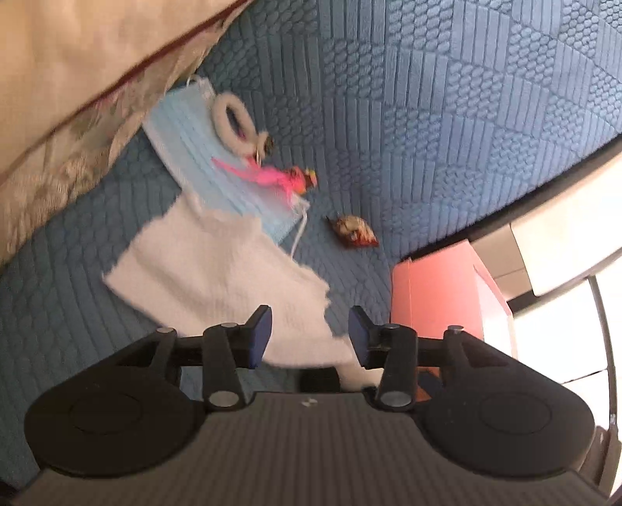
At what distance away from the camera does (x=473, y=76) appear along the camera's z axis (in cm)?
21.0

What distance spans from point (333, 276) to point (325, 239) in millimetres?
42

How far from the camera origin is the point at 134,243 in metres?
0.170

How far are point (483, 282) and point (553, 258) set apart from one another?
0.153m

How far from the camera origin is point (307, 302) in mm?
258

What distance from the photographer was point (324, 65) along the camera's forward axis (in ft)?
0.760

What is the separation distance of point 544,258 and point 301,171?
1.395ft

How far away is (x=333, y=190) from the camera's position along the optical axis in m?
0.342

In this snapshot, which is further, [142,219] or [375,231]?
[375,231]

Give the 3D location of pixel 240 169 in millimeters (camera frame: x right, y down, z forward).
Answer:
(-68, -71, 262)

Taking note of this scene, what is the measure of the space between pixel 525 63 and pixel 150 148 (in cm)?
34.9

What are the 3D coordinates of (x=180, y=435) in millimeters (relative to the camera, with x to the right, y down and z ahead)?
(-27, 39, 46)

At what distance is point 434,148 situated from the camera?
0.281 meters

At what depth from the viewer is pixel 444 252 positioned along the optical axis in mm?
349

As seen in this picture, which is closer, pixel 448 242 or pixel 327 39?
pixel 327 39

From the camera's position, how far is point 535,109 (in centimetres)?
21.3

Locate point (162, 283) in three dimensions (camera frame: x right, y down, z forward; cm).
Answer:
(-10.1, 2.5, 17.5)

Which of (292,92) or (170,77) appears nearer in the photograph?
(170,77)

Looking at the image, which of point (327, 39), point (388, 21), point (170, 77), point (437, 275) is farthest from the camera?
point (437, 275)

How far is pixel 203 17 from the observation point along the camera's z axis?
131mm

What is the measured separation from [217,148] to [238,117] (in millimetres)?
46

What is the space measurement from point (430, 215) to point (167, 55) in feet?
1.064

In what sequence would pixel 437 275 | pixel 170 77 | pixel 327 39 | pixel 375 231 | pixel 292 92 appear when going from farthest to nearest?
pixel 375 231 > pixel 437 275 > pixel 292 92 > pixel 327 39 > pixel 170 77
